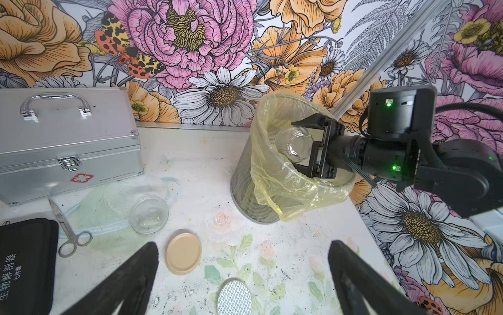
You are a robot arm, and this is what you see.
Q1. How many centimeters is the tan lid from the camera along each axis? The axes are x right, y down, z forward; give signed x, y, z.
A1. [-14.6, 21.5, 41.6]

